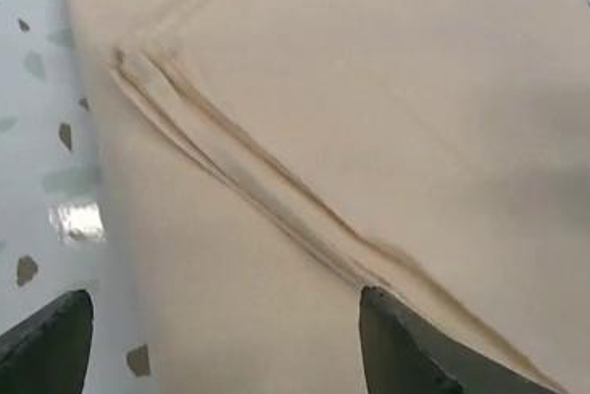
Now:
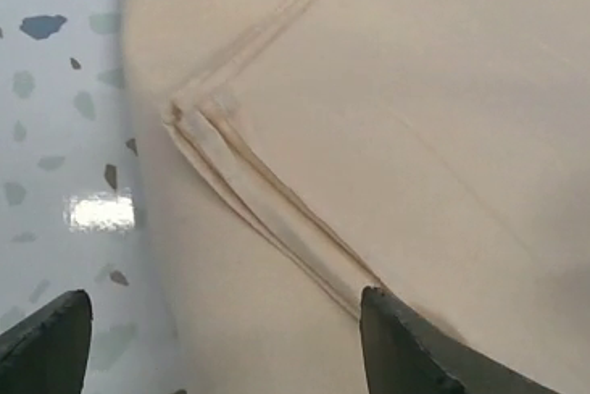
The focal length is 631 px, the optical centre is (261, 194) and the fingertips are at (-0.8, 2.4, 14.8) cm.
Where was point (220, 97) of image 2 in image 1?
[163, 40]
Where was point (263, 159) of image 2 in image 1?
[211, 99]
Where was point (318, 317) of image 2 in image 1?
[272, 252]
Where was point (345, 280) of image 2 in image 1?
[298, 214]
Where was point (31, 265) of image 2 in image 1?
out of view
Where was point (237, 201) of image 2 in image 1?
[185, 140]
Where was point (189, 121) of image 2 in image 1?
[131, 63]
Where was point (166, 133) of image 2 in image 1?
[111, 77]
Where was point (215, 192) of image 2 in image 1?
[162, 133]
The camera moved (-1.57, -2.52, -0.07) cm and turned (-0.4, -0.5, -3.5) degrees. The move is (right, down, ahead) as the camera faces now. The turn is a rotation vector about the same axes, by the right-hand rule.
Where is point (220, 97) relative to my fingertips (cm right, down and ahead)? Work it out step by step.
Same point in image 1: (163, 40)
Lens distortion: small
Without the rotation = (163, 40) rotated by (0.4, 0.5, 3.5) degrees = (178, 30)
Disparity in y = 30 - 97 = -67 px
Pixels from centre = 30 - 194 = -164 px
Depth = (focal length · move down - pixels from centre · move ahead) / disparity = (631 · (-2.52) - (-164) · (-0.07)) / (-67) = (-1590.12 - 11.48) / (-67) = -1601.6 / (-67) = 23.9 cm
Right of the camera = (x - centre x) · depth / focal length = (220 - 261) · 23.9 / 631 = -1.6 cm
Down from the camera = (y - centre y) · depth / focal length = (97 - 194) · 23.9 / 631 = -3.7 cm
From the fingertips = (right, down, depth) - fingertips = (-1.6, -3.7, 23.9) - (-0.8, 2.4, 14.8) = (-0.8, -6.1, 9.1) cm
Between the fingers? no
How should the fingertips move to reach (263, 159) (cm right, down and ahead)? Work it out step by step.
Same point in image 1: (211, 99)
Lens distortion: small
Without the rotation = (211, 99) rotated by (0.4, 0.5, 3.5) degrees = (223, 92)
Disparity in y = 92 - 159 = -67 px
Pixels from centre = 92 - 194 = -102 px
Depth = (focal length · move down - pixels from centre · move ahead) / disparity = (631 · (-2.52) - (-102) · (-0.07)) / (-67) = (-1590.12 - 7.14) / (-67) = -1597.26 / (-67) = 23.8 cm
Right of the camera = (x - centre x) · depth / focal length = (263 - 261) · 23.8 / 631 = 0.1 cm
Down from the camera = (y - centre y) · depth / focal length = (159 - 194) · 23.8 / 631 = -1.3 cm
From the fingertips = (right, down, depth) - fingertips = (0.1, -1.3, 23.8) - (-0.8, 2.4, 14.8) = (0.9, -3.7, 9.0) cm
Between the fingers? no
